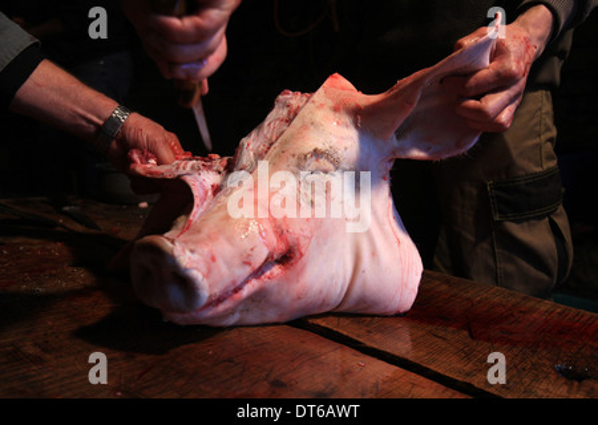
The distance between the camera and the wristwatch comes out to 0.838 m.
